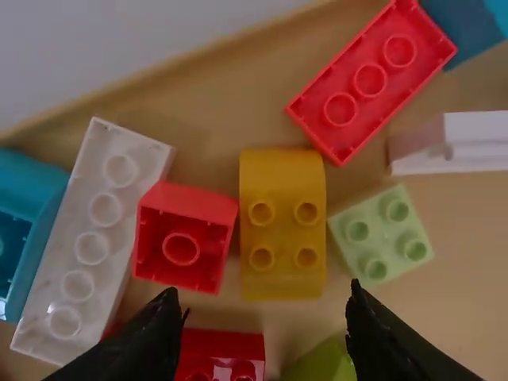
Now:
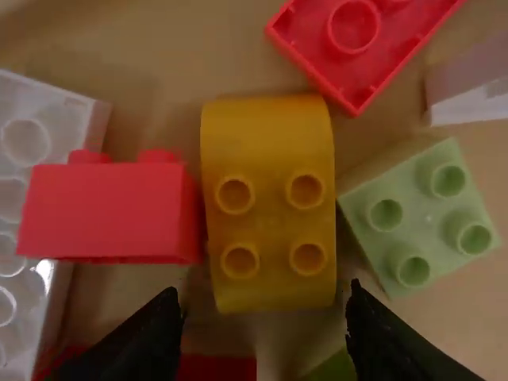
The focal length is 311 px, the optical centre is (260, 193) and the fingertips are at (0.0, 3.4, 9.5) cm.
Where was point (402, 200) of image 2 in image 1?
[369, 223]
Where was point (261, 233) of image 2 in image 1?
[277, 239]
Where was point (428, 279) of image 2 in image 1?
[386, 276]
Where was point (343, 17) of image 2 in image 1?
[334, 104]
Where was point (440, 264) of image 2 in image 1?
[394, 267]
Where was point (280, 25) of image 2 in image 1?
[294, 107]
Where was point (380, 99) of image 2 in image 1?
[357, 156]
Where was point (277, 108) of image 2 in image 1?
[290, 158]
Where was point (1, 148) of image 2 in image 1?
[100, 173]
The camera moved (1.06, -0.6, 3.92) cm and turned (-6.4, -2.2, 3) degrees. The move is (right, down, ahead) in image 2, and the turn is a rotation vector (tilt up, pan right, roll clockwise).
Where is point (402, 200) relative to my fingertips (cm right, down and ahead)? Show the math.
In image 1: (369, 223)
Lens distortion: small
Corrected for the turn = (369, 223) rotated by (6.4, 2.2, -3) degrees = (383, 182)
Shift in x = 383 - 402 = -19 px
Pixels from centre = 383 - 260 = 123 px
Depth = (focal length · move right - pixels from centre · move ahead) / shift = (311 · 1.06 - 123 · 3.92) / (-19) = (329.66 - 482.16) / (-19) = -152.5 / (-19) = 8.0 cm
Right of the camera = (x - centre x) · depth / focal length = (402 - 260) · 8.0 / 311 = 3.7 cm
Down from the camera = (y - centre y) · depth / focal length = (200 - 193) · 8.0 / 311 = 0.2 cm
From the fingertips = (right, down, depth) - fingertips = (3.7, 0.2, 8.0) - (0.0, 3.4, 9.5) = (3.7, -3.2, -1.5) cm
Would the fingertips close on that exact spot? no
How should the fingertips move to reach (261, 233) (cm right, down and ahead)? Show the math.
In image 1: (277, 239)
Lens distortion: small
Corrected for the turn = (277, 239) rotated by (6.4, 2.2, -3) degrees = (290, 203)
Shift in y = 203 - 233 = -30 px
Pixels from centre = 203 - 193 = 10 px
Depth = (focal length · move down - pixels from centre · move ahead) / shift = (311 · (-0.6) - 10 · 3.92) / (-30) = (-186.6 - 39.2) / (-30) = -225.8 / (-30) = 7.5 cm
Right of the camera = (x - centre x) · depth / focal length = (261 - 260) · 7.5 / 311 = 0.0 cm
Down from the camera = (y - centre y) · depth / focal length = (233 - 193) · 7.5 / 311 = 1.0 cm
From the fingertips = (right, down, depth) - fingertips = (0.0, 1.0, 7.5) - (0.0, 3.4, 9.5) = (0.0, -2.4, -2.0) cm
Would the fingertips close on that exact spot? no
